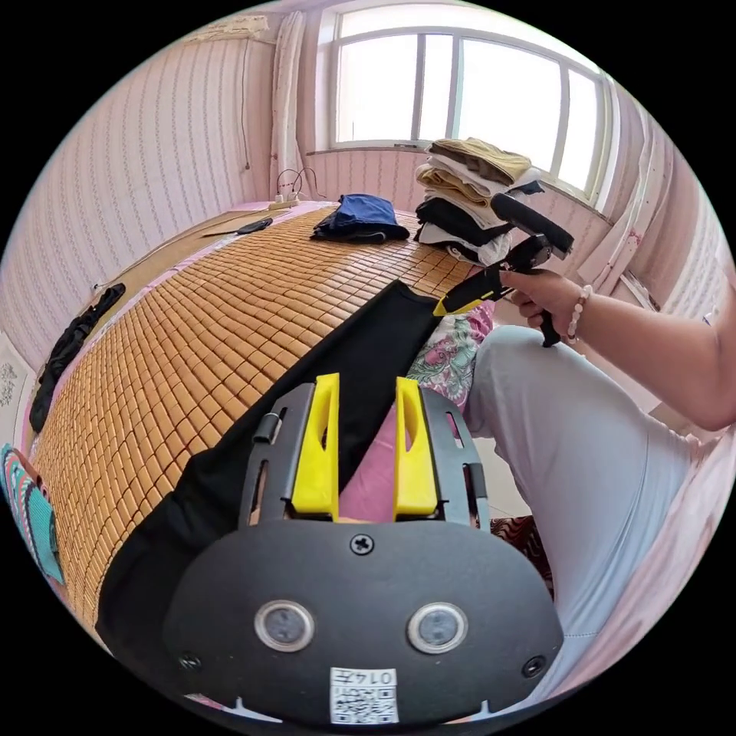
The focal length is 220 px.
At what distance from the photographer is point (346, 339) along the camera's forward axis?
0.32 metres

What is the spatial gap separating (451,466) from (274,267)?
23.02 inches

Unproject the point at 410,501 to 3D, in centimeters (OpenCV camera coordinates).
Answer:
(1.3, 4.0, 6.1)

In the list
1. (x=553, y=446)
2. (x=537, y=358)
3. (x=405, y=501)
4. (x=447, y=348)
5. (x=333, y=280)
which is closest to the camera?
(x=405, y=501)

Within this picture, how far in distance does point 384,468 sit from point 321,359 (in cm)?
16.2

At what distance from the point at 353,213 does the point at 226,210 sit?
60.29 inches

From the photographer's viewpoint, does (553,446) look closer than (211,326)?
Yes

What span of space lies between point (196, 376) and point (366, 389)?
0.901 ft

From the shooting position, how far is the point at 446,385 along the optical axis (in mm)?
289

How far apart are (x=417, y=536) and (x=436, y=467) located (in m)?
0.03

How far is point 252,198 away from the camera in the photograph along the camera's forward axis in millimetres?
1329

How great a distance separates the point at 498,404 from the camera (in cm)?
27.4

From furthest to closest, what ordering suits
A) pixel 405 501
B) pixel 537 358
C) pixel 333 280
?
pixel 333 280 → pixel 537 358 → pixel 405 501

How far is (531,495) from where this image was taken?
196mm

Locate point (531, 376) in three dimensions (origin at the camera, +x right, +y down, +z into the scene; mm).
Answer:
(214, 2, 240)

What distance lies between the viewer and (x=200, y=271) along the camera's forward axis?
1.677 ft

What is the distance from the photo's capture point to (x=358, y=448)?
0.22 meters

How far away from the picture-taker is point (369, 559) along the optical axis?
4.1 cm

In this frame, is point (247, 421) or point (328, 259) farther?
point (328, 259)

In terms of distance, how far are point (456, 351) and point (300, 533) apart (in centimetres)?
32.9

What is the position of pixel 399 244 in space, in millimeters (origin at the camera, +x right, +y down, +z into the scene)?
(86, -391, 575)

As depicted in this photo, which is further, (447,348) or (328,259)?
(328,259)

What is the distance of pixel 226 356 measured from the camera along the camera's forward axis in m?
0.30
